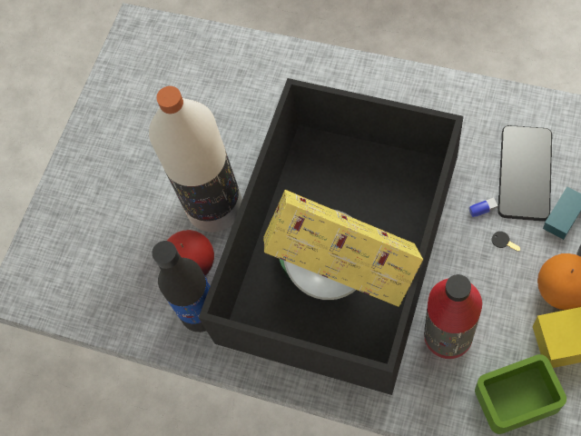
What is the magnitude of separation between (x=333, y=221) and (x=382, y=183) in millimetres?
241

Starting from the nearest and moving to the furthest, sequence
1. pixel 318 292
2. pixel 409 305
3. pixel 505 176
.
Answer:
pixel 409 305, pixel 318 292, pixel 505 176

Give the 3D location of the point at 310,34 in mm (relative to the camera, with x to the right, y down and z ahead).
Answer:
(54, -483, 2337)

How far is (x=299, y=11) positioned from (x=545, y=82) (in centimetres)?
66.6

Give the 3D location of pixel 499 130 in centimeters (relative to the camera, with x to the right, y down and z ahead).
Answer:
(32.1, -13.4, 136.2)

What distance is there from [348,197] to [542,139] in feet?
1.002

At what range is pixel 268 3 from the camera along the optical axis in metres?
2.392

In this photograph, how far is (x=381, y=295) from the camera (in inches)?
45.21

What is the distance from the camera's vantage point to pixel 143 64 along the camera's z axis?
4.857ft

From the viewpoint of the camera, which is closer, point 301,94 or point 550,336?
point 550,336

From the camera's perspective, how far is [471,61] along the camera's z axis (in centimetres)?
225.2

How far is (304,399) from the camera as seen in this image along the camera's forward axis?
4.007 feet

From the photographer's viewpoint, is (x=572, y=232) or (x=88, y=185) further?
(x=88, y=185)

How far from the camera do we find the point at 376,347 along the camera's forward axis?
1.238 meters

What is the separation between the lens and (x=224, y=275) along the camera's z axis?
3.927 feet

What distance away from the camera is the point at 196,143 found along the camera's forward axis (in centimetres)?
112.2

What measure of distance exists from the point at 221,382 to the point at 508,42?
4.556 feet
